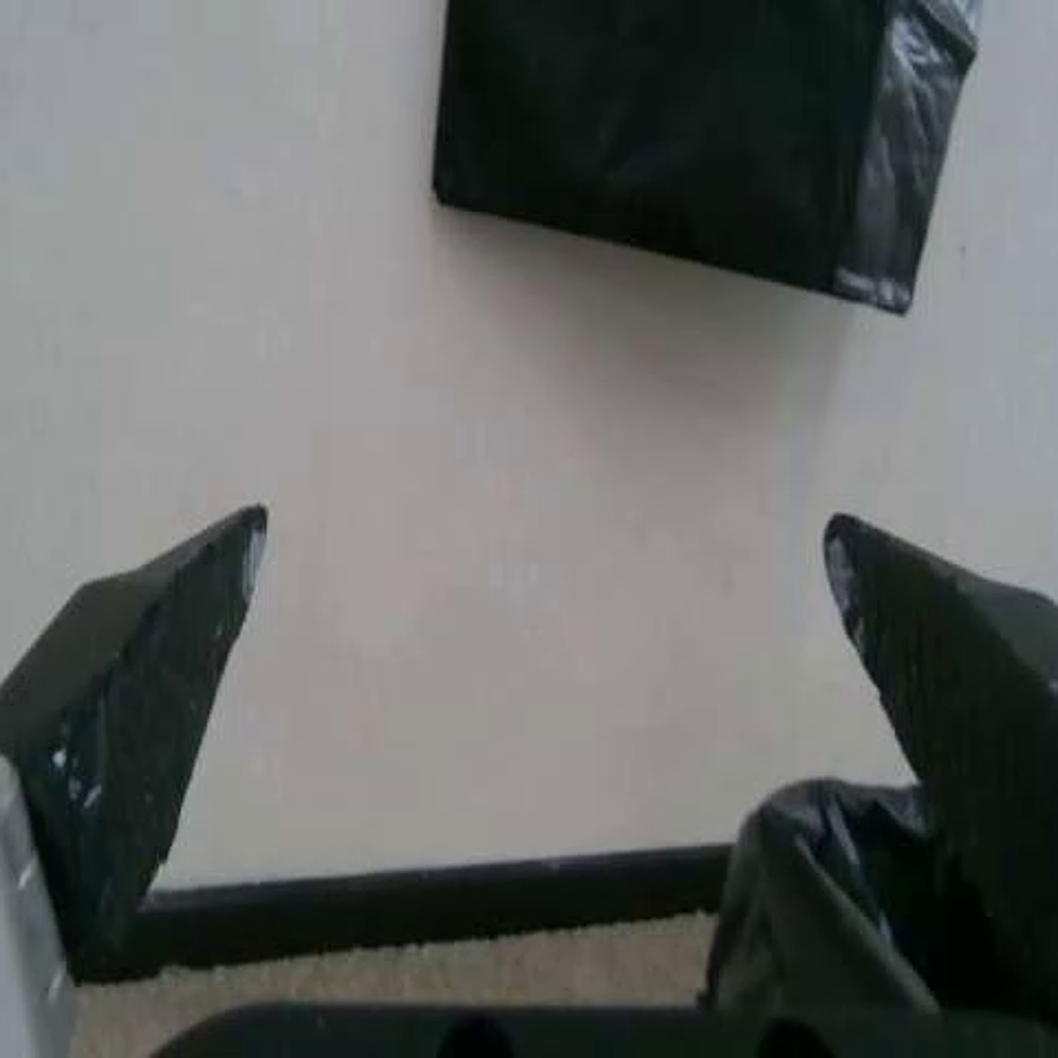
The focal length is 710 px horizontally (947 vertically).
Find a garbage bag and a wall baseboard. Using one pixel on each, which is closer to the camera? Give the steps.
Garbage bag: pixel (761, 137), depth ~ 37.0 cm
Wall baseboard: pixel (309, 915), depth ~ 51.8 cm
Depths: 37.0 < 51.8
Answer: garbage bag
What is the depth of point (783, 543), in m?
0.542
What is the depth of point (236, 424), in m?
0.399
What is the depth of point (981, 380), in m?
0.537
